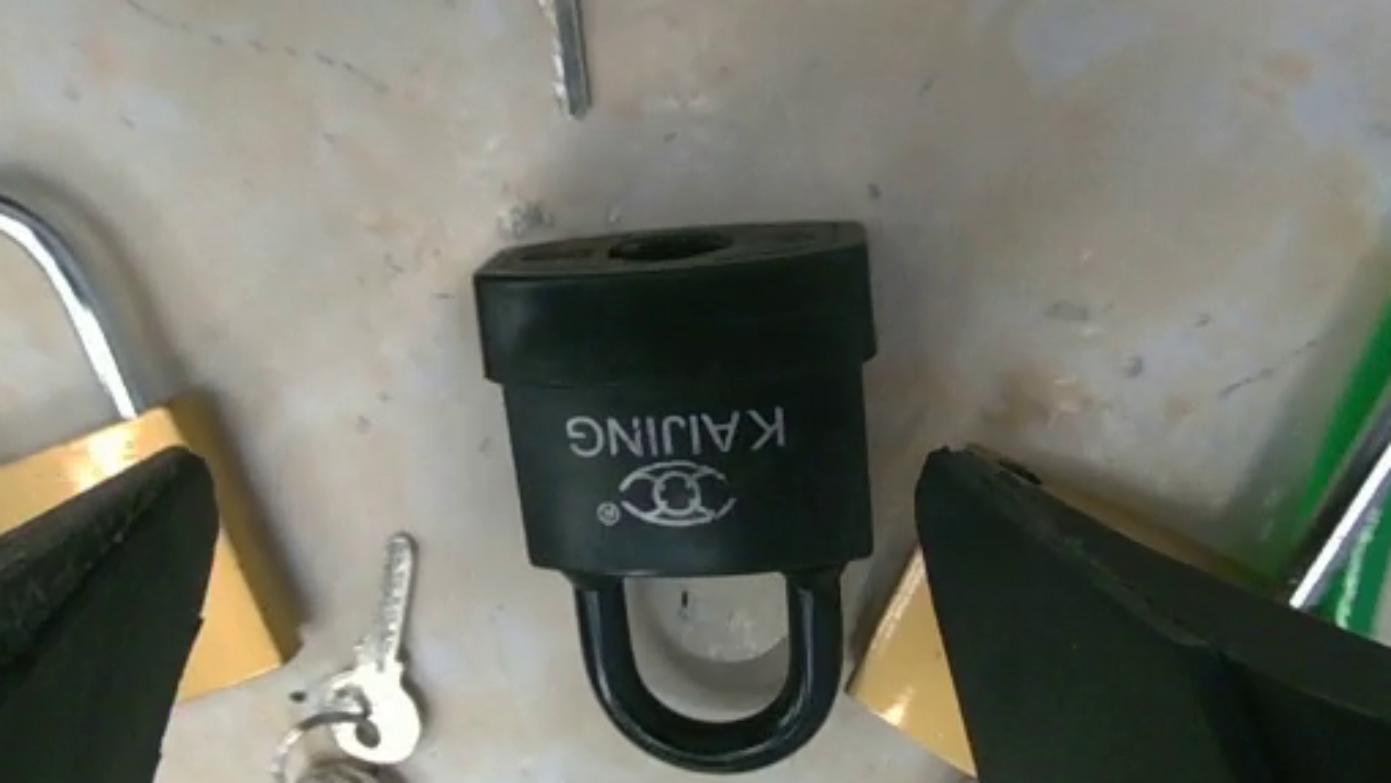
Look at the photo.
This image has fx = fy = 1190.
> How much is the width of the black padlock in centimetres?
Roughly 5.0 centimetres.
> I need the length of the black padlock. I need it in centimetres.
Roughly 8.8 centimetres.
